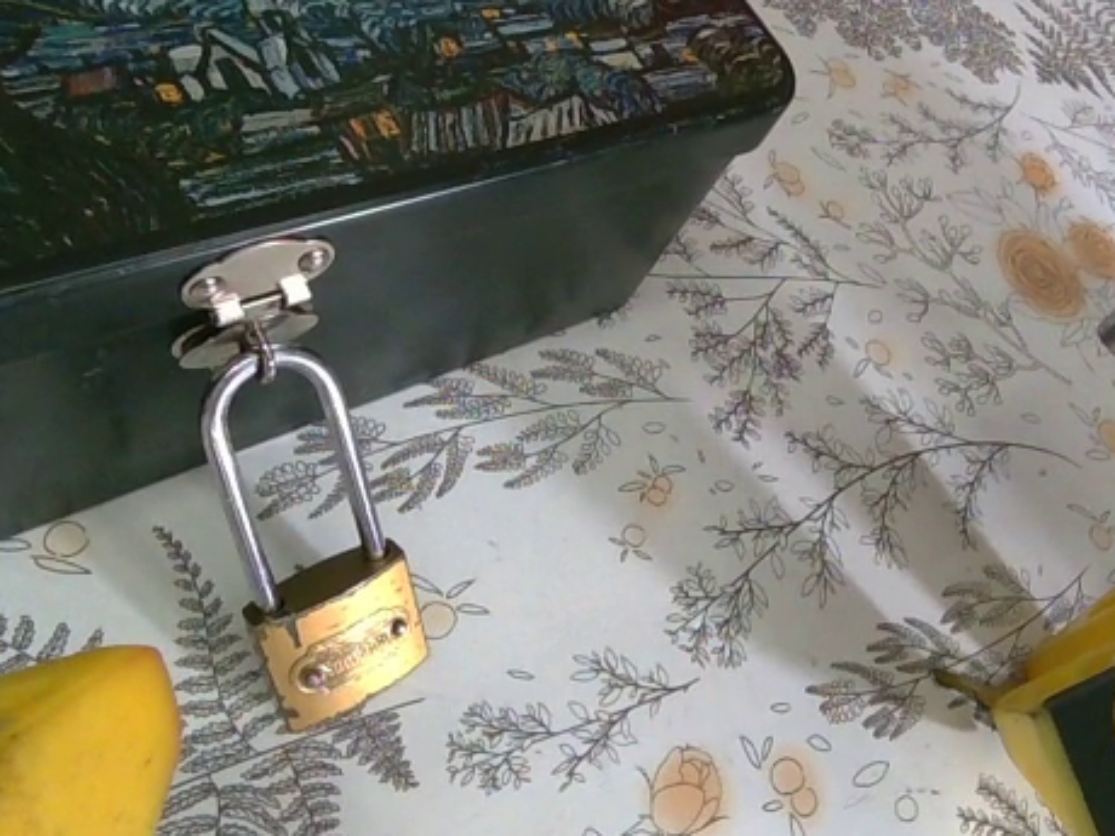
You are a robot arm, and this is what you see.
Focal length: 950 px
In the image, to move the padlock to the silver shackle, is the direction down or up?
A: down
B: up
B
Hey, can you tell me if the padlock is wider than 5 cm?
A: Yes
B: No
B
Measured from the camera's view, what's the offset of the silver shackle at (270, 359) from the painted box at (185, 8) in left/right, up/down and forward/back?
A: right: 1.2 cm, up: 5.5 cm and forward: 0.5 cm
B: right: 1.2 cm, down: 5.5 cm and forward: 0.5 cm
B
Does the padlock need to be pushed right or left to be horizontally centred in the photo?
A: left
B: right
B
